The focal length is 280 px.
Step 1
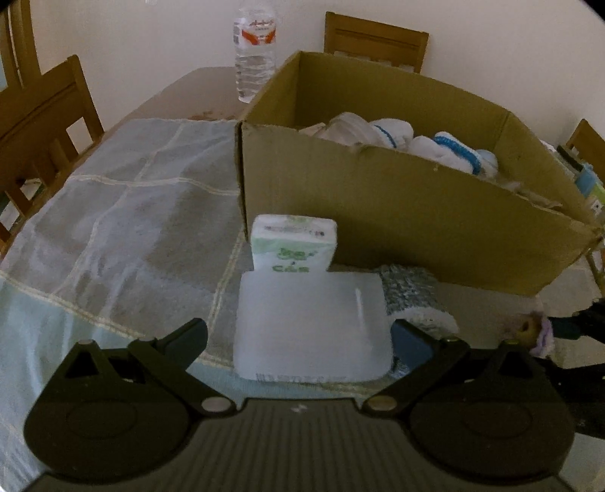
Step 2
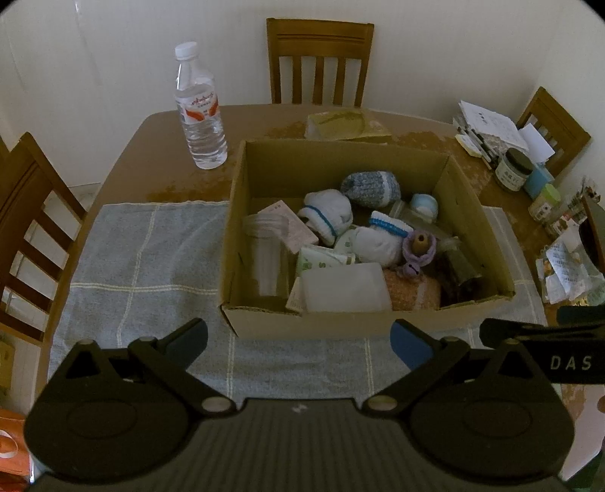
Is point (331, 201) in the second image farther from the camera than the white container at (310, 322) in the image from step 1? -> Yep.
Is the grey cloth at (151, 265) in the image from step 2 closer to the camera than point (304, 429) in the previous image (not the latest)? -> Nope.
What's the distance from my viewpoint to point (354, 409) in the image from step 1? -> About 57 millimetres.
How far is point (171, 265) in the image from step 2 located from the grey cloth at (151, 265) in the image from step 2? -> About 32 millimetres.
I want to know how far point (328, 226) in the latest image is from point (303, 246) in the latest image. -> About 43 millimetres.
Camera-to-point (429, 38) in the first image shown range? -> About 716 millimetres.
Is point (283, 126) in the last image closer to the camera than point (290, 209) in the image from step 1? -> Nope.
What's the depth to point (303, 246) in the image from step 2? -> About 316 millimetres.
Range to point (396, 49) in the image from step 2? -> About 809 millimetres.
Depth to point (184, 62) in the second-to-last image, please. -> About 924 millimetres.
